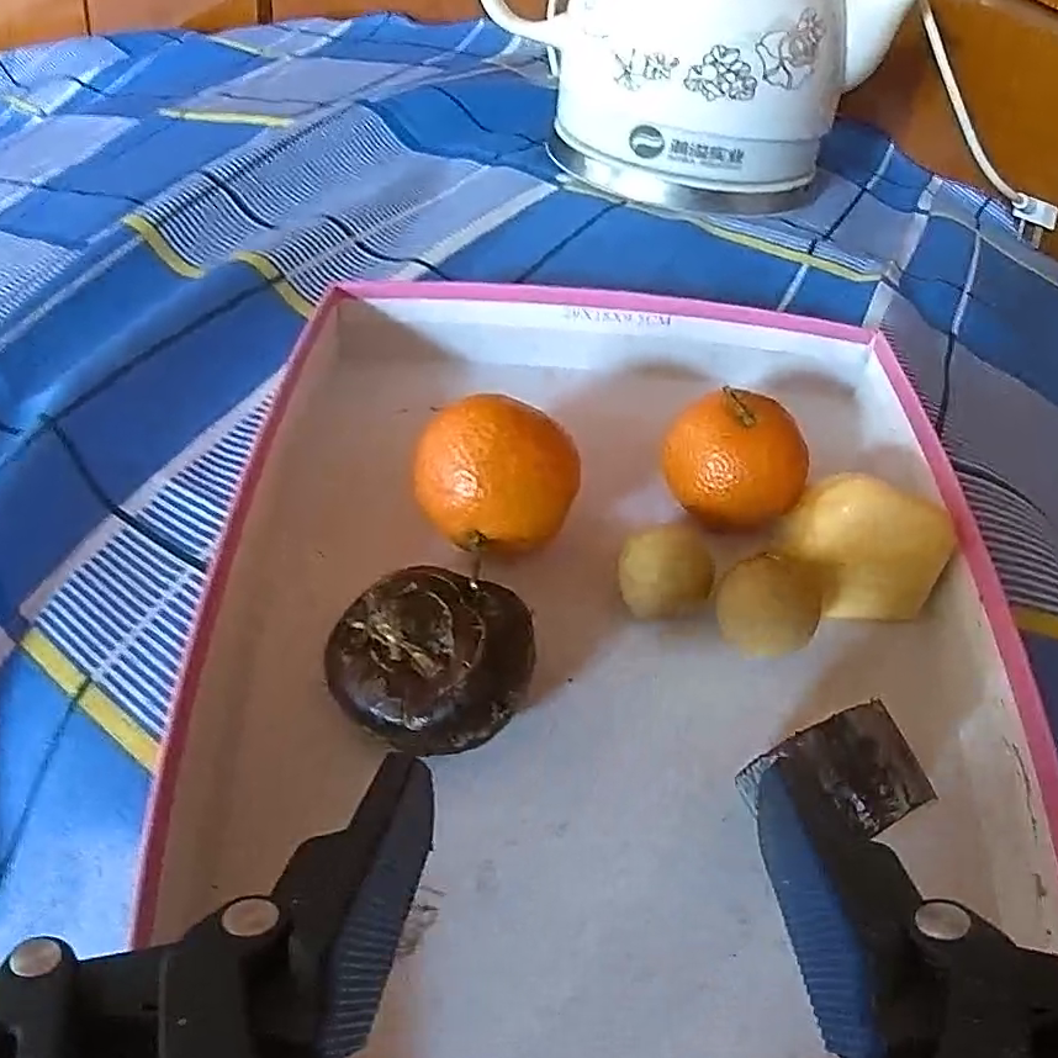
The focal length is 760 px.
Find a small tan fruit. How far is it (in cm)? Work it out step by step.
Position in the image: (662, 565)
Opposite edges: (618, 571), (713, 571)
Size in the image = 713 - 618 = 95 px
Actual size ≈ 2.3 cm
Depth = focal length * actual size / size in the image = 760 * 2.3 / 95 = 18.4 cm
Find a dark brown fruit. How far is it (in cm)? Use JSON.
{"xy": [429, 660], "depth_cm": 15.2}
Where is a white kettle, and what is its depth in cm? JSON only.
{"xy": [710, 42], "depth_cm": 28.2}
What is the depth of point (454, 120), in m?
0.381
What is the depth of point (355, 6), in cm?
53.9
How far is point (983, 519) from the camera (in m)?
0.220
